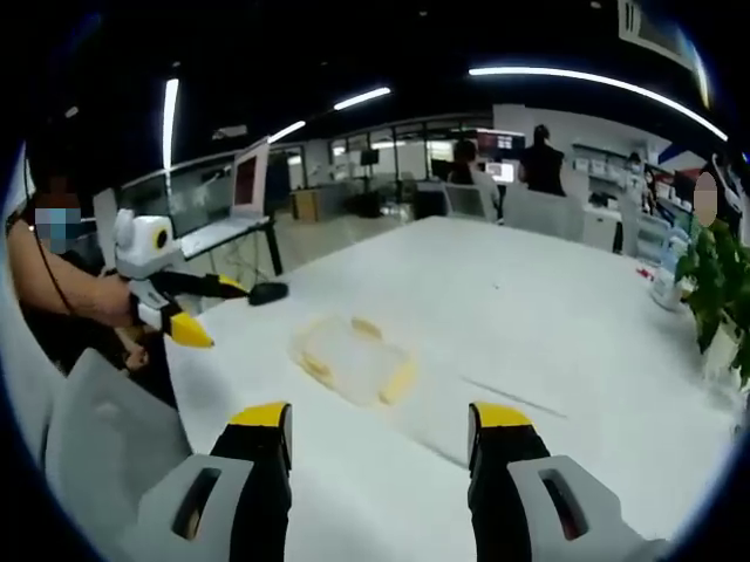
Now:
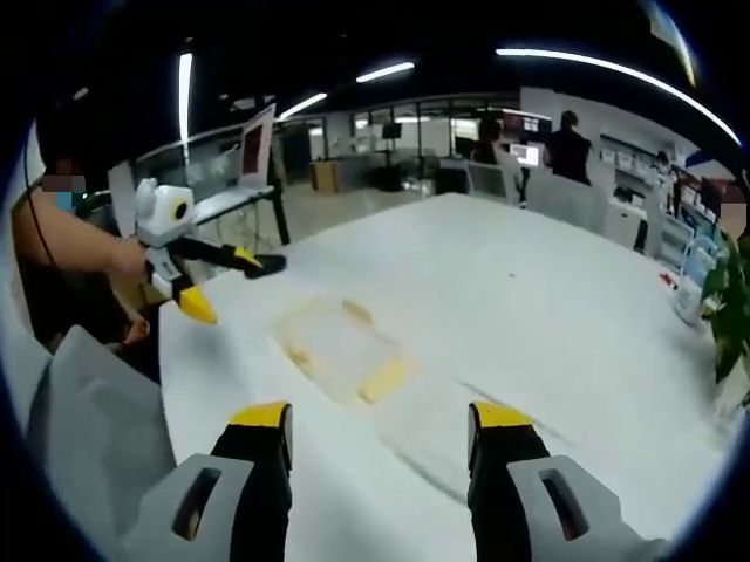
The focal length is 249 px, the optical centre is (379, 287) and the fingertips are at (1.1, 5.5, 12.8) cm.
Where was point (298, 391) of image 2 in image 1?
[321, 400]
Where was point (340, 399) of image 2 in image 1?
[359, 403]
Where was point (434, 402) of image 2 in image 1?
[444, 398]
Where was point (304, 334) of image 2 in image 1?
[322, 350]
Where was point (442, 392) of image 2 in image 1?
[450, 389]
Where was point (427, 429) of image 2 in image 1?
[441, 420]
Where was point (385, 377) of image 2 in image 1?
[398, 381]
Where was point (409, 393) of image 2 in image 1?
[421, 393]
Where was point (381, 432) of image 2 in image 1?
[400, 428]
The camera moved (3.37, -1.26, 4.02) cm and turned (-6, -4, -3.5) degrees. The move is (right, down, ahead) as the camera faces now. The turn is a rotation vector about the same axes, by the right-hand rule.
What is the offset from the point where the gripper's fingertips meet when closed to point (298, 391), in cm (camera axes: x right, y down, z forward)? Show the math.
Match in image 1: (321, 400)
Lens distortion: too large to triangulate
Depth ≈ 25.2 cm
Right of the camera ≈ -9.2 cm
Down from the camera ≈ 11.7 cm
From the fingertips = (right, down, depth) − fingertips = (-9.2, 11.7, 25.2) − (1.1, 5.5, 12.8) = (-10.3, 6.2, 12.4) cm
Between the fingers? no
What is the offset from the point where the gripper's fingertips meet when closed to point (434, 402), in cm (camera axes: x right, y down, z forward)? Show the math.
Match in image 1: (444, 398)
Lens distortion: small
Corrected for the turn = (444, 398) rotated by (6, 4, 3.5) degrees = (454, 374)
Parallax in y = 374 − 402 = -28 px
Pixels from centre = 374 − 287 = 87 px
Depth = (focal length × move down − pixels from centre × move ahead) / parallax = (249 × (-1.26) − 87 × 4.02) / (-28) = (-313.74 − 349.74) / (-28) = -663.48 / (-28) = 23.7 cm
Right of the camera ≈ 5.7 cm
Down from the camera ≈ 12.0 cm
From the fingertips = (right, down, depth) − fingertips = (5.7, 12.0, 23.7) − (1.1, 5.5, 12.8) = (4.6, 6.5, 10.9) cm
Between the fingers? no
